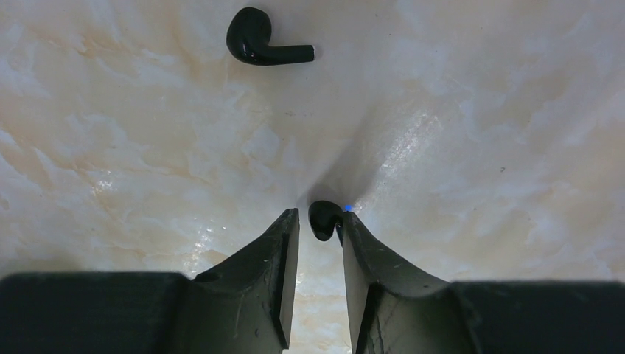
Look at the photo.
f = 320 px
Q1. Tell me how far into the scene the spot at <100, 127> sits, measured from the camera. Answer in a sentence.
A1. The camera is 5 inches from the spot at <100, 127>.

Q2. Tell which is farther away: the spot at <452, 30> or the spot at <310, 151>. Answer in a sentence.
A2. The spot at <310, 151>, it's more distant.

Q3. Need depth of the spot at <457, 254> from the camera. Tell me briefly.
A3. Close to 7 inches.

Q4. What depth would a depth sensor at the camera report for the spot at <106, 203>? Answer in a sentence.
A4. The depth is 6 inches.

Q5. Can you tell me whether the spot at <21, 319> or the spot at <534, 27> is closer to the camera? Answer in a sentence.
A5. The spot at <21, 319> is closer to the camera.

